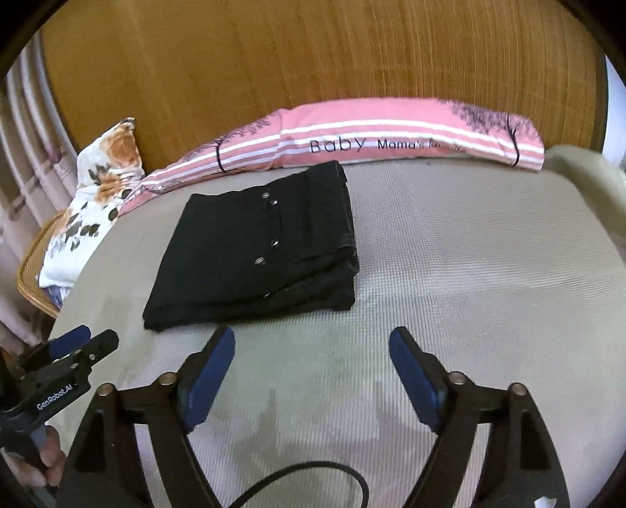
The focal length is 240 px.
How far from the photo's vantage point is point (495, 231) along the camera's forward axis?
240 mm

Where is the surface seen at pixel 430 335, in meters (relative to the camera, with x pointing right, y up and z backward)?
(0.104, -0.062, -0.187)

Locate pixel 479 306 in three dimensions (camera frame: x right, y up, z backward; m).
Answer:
(0.161, -0.040, -0.190)

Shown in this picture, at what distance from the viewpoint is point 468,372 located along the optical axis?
155mm

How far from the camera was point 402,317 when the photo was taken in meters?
0.205

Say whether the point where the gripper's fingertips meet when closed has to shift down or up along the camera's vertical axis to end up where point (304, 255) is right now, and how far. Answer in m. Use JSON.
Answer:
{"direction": "up", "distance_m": 0.044}

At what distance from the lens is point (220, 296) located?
230mm

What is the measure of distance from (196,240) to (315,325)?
0.202 m

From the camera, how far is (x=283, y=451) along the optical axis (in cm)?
14.9

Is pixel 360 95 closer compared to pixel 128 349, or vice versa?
pixel 128 349

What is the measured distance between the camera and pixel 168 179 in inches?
18.58

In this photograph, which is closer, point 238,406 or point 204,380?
point 204,380

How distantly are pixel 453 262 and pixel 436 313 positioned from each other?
68 millimetres

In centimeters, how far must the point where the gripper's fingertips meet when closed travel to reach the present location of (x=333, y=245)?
9.5

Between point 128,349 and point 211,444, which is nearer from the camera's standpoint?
point 211,444

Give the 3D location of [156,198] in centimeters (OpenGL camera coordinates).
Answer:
(-39.6, 17.0, -50.7)

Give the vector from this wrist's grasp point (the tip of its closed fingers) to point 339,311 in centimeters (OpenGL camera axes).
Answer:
(2.5, -0.7, -9.3)

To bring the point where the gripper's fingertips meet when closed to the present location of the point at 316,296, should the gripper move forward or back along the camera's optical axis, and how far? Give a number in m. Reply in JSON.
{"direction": "forward", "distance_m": 0.084}

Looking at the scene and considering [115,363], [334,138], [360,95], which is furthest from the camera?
[360,95]

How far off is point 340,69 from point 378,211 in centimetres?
37.1

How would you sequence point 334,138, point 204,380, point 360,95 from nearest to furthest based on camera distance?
1. point 204,380
2. point 334,138
3. point 360,95

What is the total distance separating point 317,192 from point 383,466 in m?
0.269

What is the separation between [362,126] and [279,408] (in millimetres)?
401

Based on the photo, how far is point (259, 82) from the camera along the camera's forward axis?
442 millimetres

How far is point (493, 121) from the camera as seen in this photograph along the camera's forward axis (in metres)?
0.296

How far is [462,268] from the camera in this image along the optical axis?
220 millimetres

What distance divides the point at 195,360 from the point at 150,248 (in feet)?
1.270
